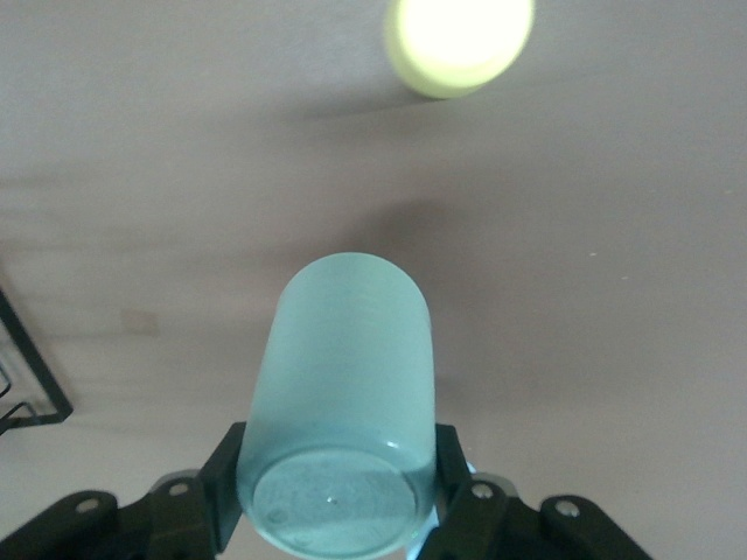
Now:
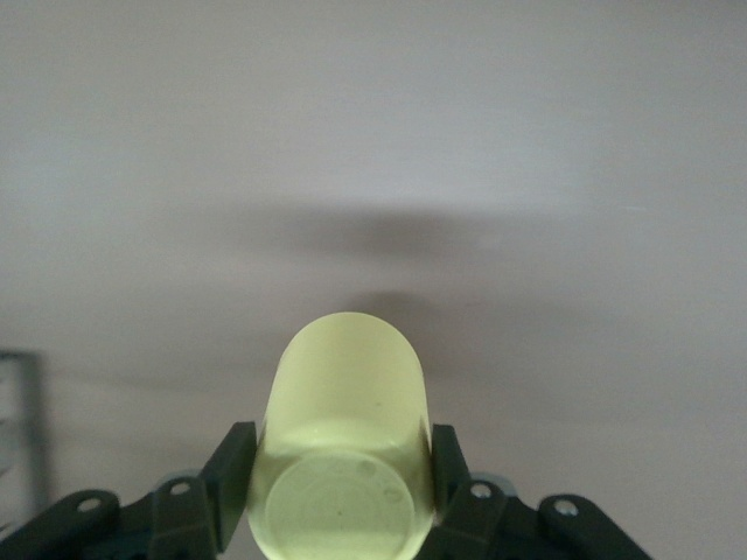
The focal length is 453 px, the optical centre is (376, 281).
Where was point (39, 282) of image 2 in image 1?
out of view
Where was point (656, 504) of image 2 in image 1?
[589, 191]
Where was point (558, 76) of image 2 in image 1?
out of view
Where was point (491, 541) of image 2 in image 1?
on the gripper
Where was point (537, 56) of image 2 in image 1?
out of view
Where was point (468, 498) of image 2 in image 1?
on the gripper
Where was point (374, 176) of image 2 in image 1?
out of view
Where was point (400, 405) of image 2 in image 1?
moved
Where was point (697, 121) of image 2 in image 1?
out of view
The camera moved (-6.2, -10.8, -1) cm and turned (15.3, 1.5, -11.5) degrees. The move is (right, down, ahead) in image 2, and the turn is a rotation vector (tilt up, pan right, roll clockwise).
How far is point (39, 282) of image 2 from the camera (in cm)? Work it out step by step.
Match in image 1: out of view, so can't triangulate
Depth by eye ≈ 32.7 cm
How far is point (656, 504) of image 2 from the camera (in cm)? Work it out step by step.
Match in image 1: (589, 191)
Lens distortion: small
Corrected for the turn = (589, 191) rotated by (-15.3, -1.5, 11.5) degrees = (575, 355)
Disparity in y = 355 - 504 = -149 px
Pixels from centre = 355 - 281 = 74 px
Depth = (focal length * move down - pixels from centre * move ahead) / disparity = (453 * (-10.8) - 74 * (-1)) / (-149) = (-4892.4 - (-74)) / (-149) = -4818.4 / (-149) = 32.3 cm
